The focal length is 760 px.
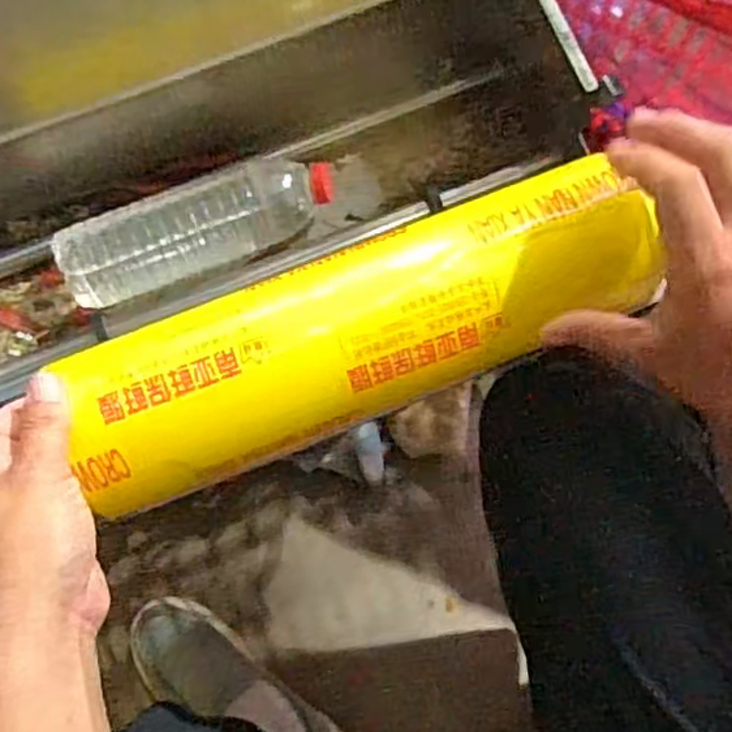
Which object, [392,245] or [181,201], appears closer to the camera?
[392,245]

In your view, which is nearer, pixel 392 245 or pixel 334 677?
pixel 392 245

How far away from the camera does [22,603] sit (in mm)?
342

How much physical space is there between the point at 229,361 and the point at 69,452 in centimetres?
9.7

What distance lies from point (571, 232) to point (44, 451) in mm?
303

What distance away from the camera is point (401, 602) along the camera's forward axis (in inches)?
33.67

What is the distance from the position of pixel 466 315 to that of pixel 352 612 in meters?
0.533

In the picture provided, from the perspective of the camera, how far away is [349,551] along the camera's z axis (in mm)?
870

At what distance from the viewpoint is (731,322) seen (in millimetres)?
355

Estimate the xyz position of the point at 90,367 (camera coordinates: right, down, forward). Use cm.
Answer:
(-15.0, 0.4, 42.3)

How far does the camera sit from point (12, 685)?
332mm

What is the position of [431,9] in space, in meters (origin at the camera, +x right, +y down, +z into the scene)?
(0.054, -0.278, 0.639)

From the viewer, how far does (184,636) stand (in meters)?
0.822

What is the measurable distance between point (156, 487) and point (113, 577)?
0.546m

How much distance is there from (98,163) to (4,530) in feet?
1.305

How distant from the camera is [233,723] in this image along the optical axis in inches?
26.77

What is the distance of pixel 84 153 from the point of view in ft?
2.119

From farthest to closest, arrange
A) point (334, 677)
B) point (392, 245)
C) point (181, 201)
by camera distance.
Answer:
point (334, 677)
point (181, 201)
point (392, 245)

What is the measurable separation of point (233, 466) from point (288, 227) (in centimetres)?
22.4

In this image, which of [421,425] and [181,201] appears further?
[421,425]

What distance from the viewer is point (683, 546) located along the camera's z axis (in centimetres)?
44.1

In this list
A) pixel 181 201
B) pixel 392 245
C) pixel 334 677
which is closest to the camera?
pixel 392 245

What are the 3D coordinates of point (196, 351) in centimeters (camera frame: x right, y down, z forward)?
(-9.2, -0.5, 42.1)
